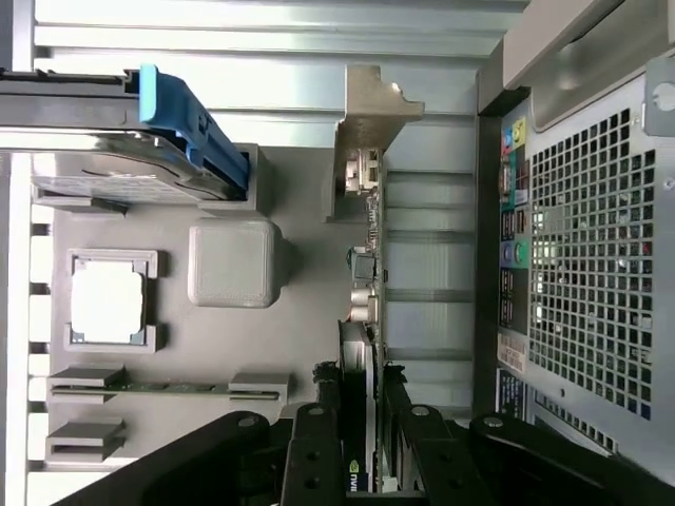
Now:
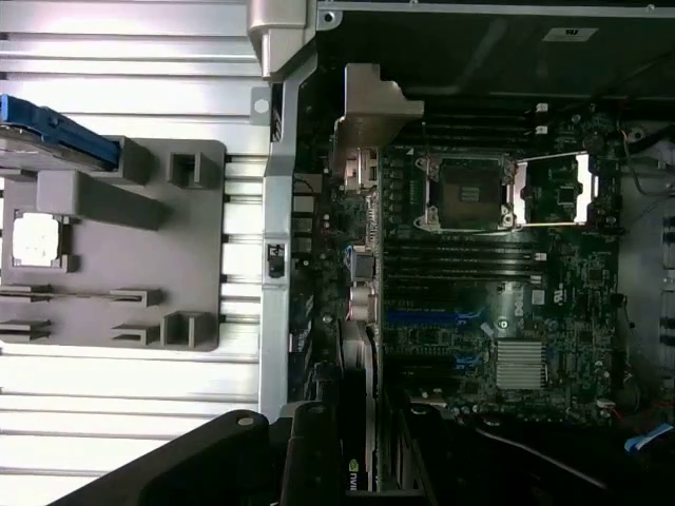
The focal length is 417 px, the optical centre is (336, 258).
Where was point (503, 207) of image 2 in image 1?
out of view
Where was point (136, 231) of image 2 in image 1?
[256, 287]
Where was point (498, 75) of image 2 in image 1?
out of view
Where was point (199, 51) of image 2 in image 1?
[346, 19]
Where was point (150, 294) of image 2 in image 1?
[288, 387]
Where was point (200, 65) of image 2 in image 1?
[348, 41]
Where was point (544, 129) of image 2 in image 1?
out of view
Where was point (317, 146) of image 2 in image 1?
hidden
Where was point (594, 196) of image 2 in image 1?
out of view
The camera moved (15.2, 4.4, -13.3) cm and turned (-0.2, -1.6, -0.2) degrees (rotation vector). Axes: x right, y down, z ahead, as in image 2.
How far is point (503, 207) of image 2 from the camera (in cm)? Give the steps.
Match in image 1: out of view, so can't triangulate
Depth ~ 38.7 cm
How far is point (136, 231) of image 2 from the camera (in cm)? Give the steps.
Match in image 1: (256, 287)
Lens distortion: small
Without the rotation = (256, 287) rotated by (0.2, 1.6, 0.2) degrees = (268, 285)
Disparity in x = 268 - 136 = 132 px
Pixels from centre = 268 - 336 = -68 px
Depth = (focal length * move right - pixels from centre * move ahead) / disparity = (417 * 15.2 - (-68) * (-13.3)) / 132 = (6338.4 - 904.4) / 132 = 5434 / 132 = 41.2 cm
